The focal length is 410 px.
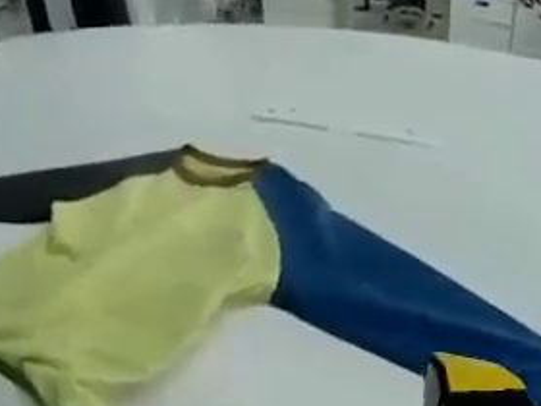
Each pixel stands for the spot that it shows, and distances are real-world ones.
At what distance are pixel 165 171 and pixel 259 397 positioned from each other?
1.117 feet

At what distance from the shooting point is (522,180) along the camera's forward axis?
0.502 meters

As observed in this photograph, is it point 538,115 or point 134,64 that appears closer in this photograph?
point 538,115

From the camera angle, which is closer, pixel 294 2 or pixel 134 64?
pixel 134 64

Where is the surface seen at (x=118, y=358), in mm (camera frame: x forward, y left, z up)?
(301, 119, -129)

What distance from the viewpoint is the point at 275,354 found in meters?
0.328

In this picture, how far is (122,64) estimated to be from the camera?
969 millimetres

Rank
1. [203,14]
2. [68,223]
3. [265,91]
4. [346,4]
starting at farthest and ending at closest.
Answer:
[203,14], [346,4], [265,91], [68,223]

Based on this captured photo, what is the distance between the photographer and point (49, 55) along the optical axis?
1.161 m

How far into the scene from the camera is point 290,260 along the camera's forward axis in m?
0.403

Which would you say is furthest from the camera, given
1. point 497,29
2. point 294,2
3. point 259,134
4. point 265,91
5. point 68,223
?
point 294,2

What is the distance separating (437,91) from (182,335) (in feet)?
2.169

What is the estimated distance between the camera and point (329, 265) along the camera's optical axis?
0.397 m

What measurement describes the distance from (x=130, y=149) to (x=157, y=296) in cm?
32.5

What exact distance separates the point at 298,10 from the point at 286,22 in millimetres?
109

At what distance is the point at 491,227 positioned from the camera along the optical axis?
0.436 m

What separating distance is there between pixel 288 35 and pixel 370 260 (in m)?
0.836

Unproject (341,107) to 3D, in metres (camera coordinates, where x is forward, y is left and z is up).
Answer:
(0.691, -0.125, 0.163)

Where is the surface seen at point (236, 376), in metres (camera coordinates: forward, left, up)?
(0.312, 0.023, -0.141)

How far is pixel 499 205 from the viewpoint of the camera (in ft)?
1.526

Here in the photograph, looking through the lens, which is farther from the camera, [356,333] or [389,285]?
[389,285]

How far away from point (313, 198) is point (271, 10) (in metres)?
2.255

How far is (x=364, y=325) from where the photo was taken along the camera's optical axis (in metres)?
0.342
